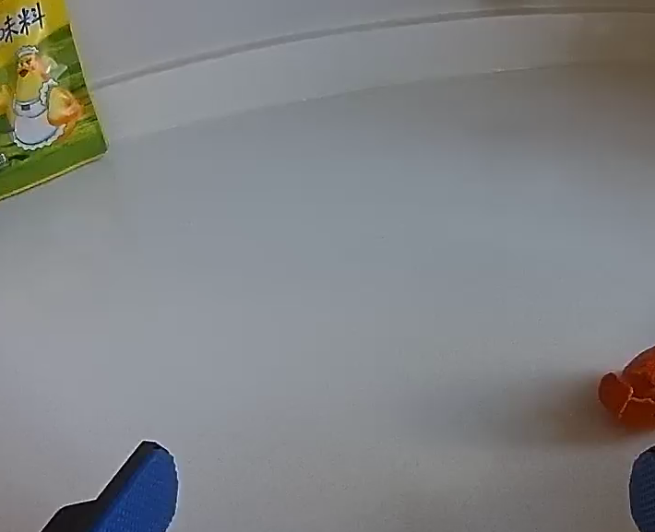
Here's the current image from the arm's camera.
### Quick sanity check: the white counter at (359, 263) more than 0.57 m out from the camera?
no

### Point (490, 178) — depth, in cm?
26.9 cm

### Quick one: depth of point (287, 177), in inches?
11.4 in

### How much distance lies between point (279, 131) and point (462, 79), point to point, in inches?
5.2 in

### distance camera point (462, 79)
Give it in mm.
362 mm

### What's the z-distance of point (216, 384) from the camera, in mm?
195 mm

